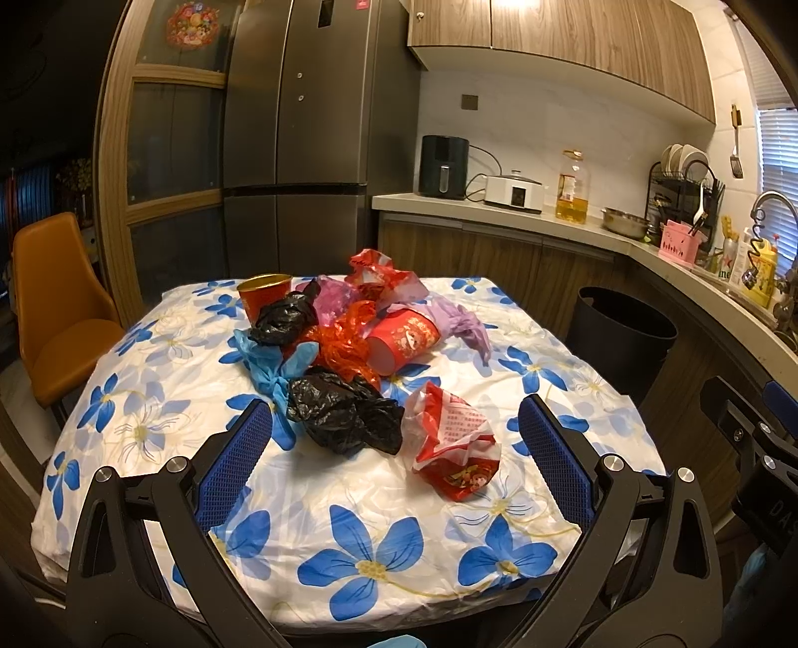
- For my lab report, what is the width of the red cup @ 405,334? I need it in mm. Just the number.
= 60
- For this image, determine the depth of the black plastic bag @ 344,417. I need it in mm. Just the number.
= 221
- Please determine how far apart the black bin @ 624,338 and the black plastic bag @ 344,417 are. I need it in mm. Just the number.
= 420
